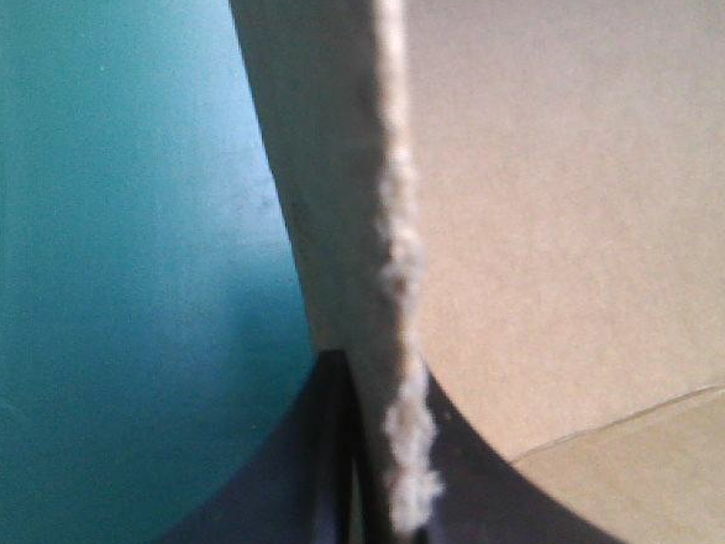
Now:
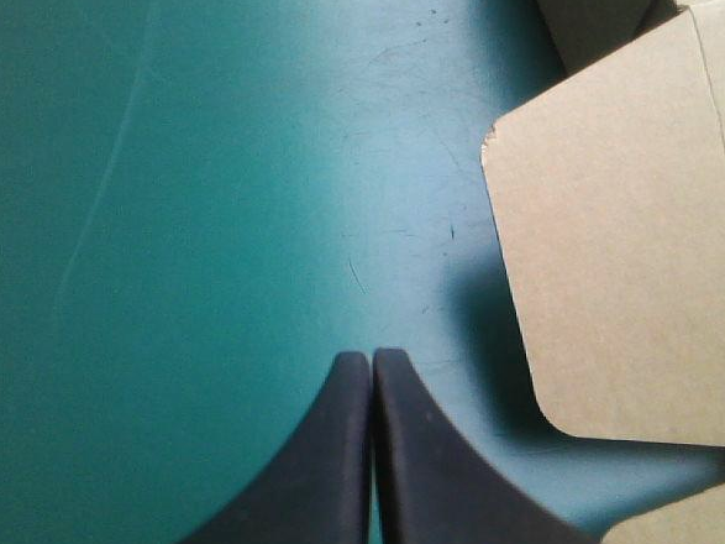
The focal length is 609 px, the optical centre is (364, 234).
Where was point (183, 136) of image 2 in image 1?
[13, 503]
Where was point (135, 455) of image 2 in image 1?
out of view
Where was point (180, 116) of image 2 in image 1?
[10, 473]
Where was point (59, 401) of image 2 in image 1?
out of view
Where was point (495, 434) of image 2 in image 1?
out of view
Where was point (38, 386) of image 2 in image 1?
out of view
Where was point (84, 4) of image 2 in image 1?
out of view
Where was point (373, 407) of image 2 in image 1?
on the gripper
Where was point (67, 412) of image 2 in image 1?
out of view
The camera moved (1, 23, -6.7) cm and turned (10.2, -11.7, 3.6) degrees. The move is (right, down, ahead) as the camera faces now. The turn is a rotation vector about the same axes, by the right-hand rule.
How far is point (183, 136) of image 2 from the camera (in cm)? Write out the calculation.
In image 1: (13, 503)
Lens distortion: small
With the camera's turn undone = (13, 503) rotated by (-10.2, 11.7, -3.6) degrees = (158, 631)
Disparity in y = 631 − 136 = 495 px
Pixels from centre = 631 − 234 = 397 px
Depth = (focal length × move down − pixels from centre × move ahead) ÷ disparity = (609 × 23 − 397 × (-6.7)) ÷ 495 = (14007 − (-2659.9)) ÷ 495 = 16666.9 ÷ 495 = 33.7 cm
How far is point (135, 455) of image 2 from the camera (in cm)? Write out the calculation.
In image 1: out of view, so can't triangulate
Depth by eye ≈ 27.5 cm
